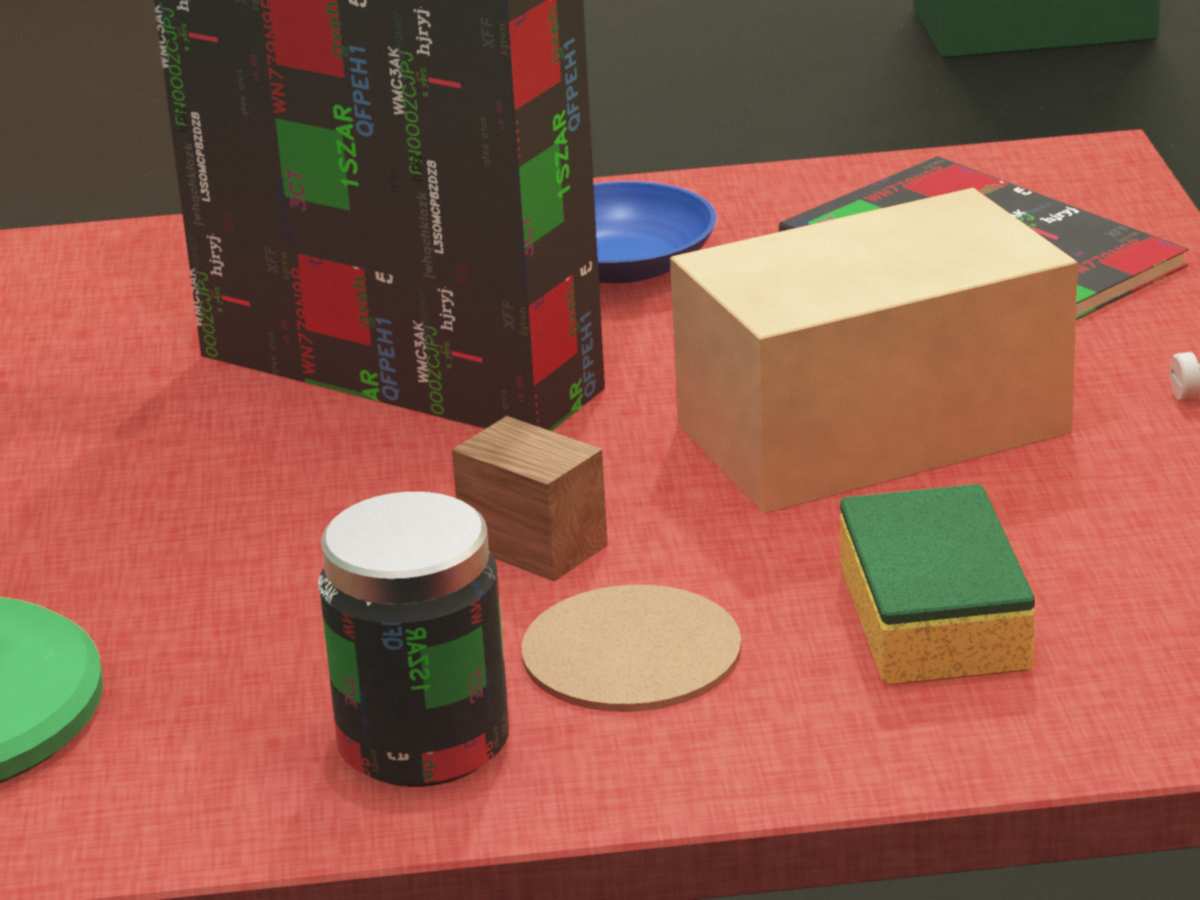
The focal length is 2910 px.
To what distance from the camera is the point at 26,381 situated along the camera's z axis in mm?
1468

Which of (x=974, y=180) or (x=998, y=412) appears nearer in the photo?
(x=998, y=412)

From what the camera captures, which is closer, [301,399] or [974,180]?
[301,399]

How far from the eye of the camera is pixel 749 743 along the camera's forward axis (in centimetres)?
115.7

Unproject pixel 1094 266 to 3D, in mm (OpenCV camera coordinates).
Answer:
(254, -94, 1498)

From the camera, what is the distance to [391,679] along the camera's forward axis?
1111 millimetres

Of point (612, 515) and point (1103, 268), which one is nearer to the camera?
point (612, 515)

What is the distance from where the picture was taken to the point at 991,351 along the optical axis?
1325mm

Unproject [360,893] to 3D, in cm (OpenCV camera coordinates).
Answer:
(-9.0, 16.7, 109.9)

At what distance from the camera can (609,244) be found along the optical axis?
156.6cm

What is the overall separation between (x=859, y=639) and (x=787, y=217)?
429mm

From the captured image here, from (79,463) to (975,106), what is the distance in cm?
233.7

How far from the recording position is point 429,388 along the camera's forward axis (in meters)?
1.405

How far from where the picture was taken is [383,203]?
1368 millimetres

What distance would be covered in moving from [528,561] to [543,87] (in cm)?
21.7

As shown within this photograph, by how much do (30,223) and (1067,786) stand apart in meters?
2.472

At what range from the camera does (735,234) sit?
1.579 meters
